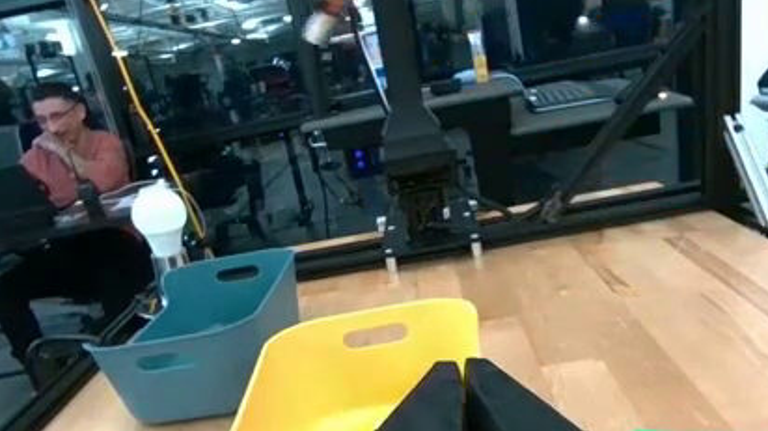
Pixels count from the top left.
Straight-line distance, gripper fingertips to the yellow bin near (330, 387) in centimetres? 34.4 cm from the fingertips.
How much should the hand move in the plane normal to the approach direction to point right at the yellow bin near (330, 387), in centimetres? It's 6.8 cm left and 16.8 cm down in the gripper's frame.
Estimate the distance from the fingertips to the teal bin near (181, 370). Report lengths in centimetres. Around 40.1 cm to the teal bin near (181, 370).
